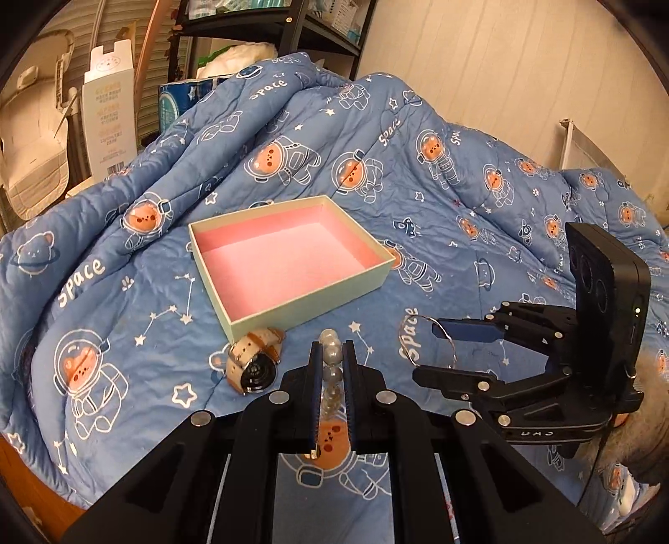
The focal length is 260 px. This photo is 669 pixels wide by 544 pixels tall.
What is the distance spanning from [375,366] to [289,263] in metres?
0.16

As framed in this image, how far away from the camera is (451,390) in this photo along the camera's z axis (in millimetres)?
134

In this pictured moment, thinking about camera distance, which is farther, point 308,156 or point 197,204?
point 308,156

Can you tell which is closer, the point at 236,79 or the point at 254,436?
the point at 254,436

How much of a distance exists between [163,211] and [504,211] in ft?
2.21

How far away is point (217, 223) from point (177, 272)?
0.246 feet

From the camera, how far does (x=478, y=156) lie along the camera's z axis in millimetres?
487

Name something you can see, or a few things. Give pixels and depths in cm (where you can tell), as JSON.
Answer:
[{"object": "white carton", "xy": [110, 108]}, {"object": "blue space quilt", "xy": [126, 301], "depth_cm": 20.9}, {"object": "pearl bracelet", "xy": [331, 355]}, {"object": "beige strap", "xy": [255, 361]}]

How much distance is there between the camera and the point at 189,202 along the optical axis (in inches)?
11.89

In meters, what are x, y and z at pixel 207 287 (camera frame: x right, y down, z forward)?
(-0.131, 0.006, 0.242)

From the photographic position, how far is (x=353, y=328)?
0.892 feet

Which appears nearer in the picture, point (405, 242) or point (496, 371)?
point (496, 371)

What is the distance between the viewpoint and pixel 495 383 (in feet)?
0.39

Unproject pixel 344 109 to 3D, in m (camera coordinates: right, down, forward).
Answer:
(0.017, -0.277, 0.347)

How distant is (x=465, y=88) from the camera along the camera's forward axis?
2.982 feet

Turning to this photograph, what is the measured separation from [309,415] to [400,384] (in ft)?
0.61

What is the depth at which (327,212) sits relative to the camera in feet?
1.21

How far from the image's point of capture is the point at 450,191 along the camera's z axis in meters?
0.50
